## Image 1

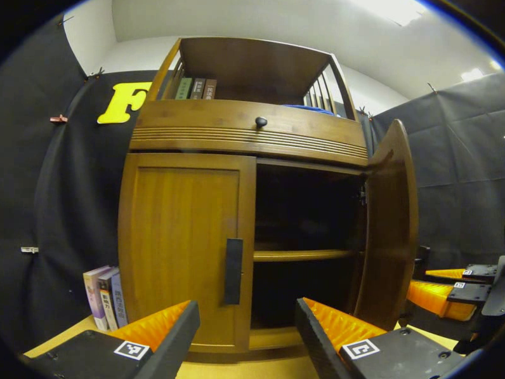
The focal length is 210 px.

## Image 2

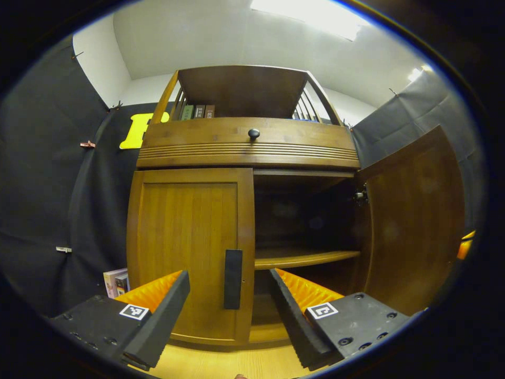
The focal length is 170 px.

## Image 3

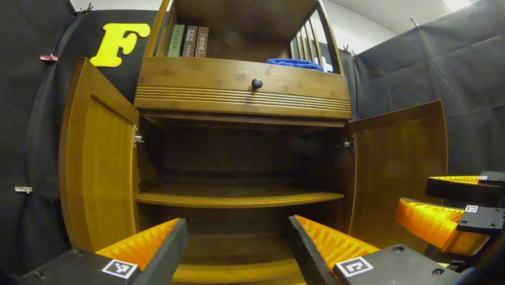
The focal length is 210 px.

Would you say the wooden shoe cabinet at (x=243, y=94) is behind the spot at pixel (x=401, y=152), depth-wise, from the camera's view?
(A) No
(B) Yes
(B)
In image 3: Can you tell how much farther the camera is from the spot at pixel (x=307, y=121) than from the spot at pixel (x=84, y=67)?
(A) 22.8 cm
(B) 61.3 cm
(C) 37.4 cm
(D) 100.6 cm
(C)
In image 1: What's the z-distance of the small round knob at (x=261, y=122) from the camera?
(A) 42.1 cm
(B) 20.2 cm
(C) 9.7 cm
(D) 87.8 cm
(A)
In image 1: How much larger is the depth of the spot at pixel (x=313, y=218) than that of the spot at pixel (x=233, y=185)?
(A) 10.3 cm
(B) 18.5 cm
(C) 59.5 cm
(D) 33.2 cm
(D)
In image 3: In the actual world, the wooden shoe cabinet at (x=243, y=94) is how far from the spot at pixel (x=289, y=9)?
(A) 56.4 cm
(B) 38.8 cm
(A)
